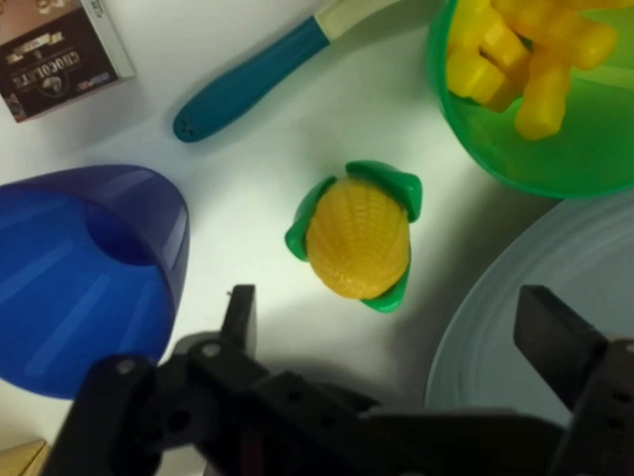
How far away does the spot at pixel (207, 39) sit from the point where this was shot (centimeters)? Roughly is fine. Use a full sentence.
The camera is separated from the spot at pixel (207, 39) by 19 centimeters.
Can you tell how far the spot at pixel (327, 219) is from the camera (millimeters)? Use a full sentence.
From the viewpoint of this photo, the spot at pixel (327, 219) is 160 millimeters away.
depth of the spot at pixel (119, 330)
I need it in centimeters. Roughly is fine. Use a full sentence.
The z-distance from the camera to the spot at pixel (119, 330) is 20 centimeters.
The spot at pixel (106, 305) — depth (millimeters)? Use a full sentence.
The depth of the spot at pixel (106, 305) is 215 millimeters.
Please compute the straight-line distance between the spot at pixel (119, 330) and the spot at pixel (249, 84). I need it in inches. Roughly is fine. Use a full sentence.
Taking depth into account, the spot at pixel (119, 330) and the spot at pixel (249, 84) are 5 inches apart.
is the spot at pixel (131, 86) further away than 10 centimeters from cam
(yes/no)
Yes
